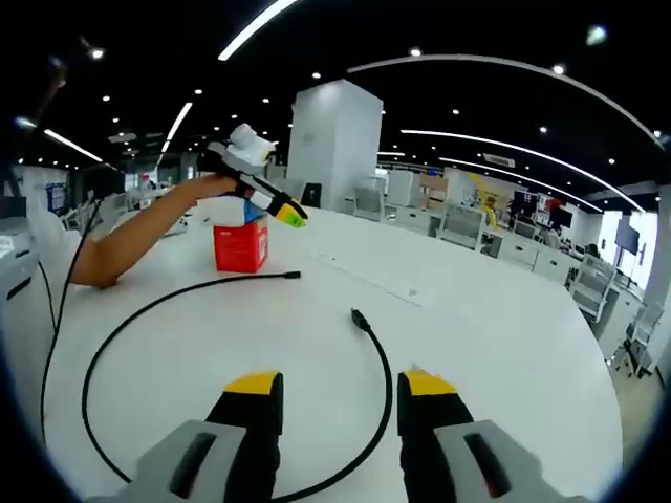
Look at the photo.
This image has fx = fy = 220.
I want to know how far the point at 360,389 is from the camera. Somewhere near 7.2 in.
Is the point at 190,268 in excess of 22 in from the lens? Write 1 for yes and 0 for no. 0
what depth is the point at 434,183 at I'd estimate 105.0 in.
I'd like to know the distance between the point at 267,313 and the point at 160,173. I'd say 254.0 in.
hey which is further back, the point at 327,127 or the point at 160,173 My answer is the point at 160,173.
